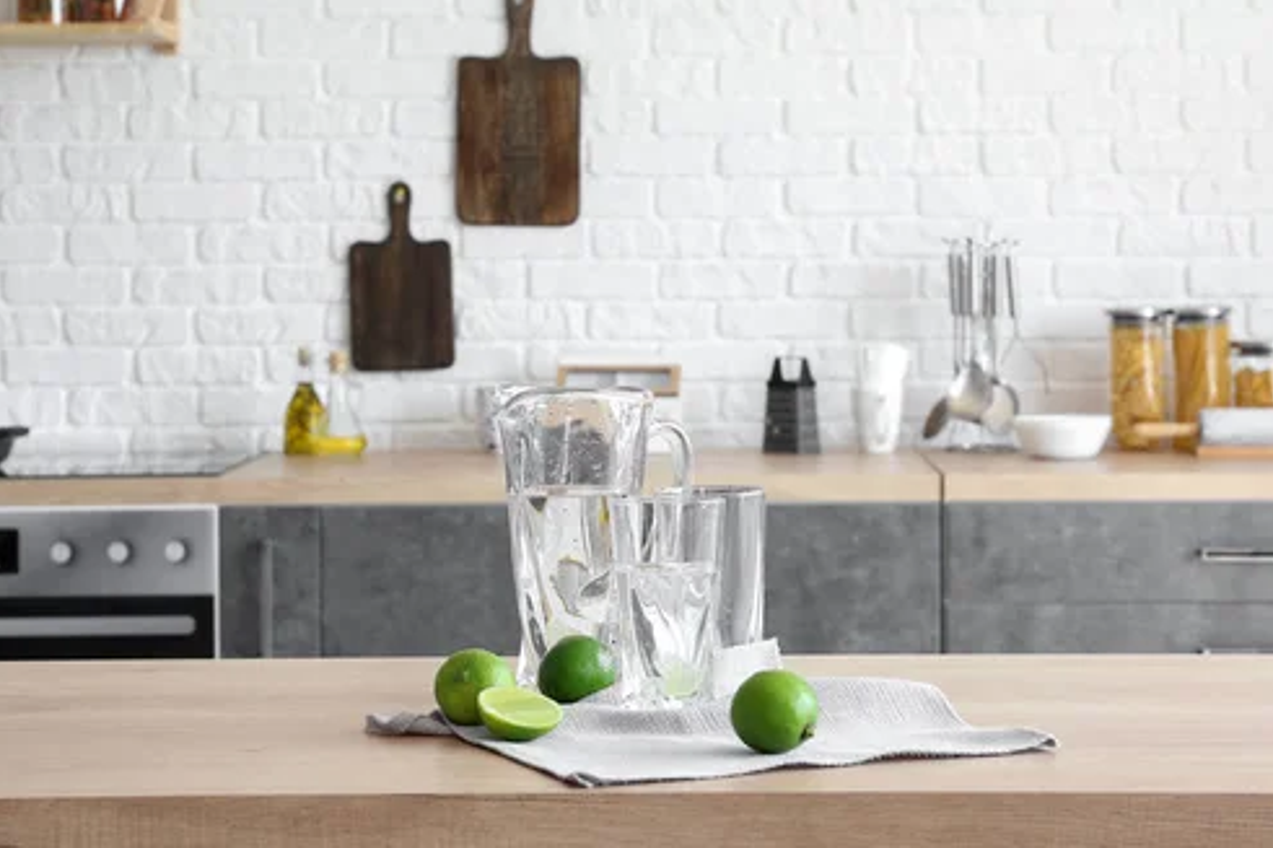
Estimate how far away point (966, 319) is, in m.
4.477
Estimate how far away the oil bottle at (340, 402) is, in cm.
452.3
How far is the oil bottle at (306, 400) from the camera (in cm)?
447.7
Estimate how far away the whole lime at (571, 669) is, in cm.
196.6
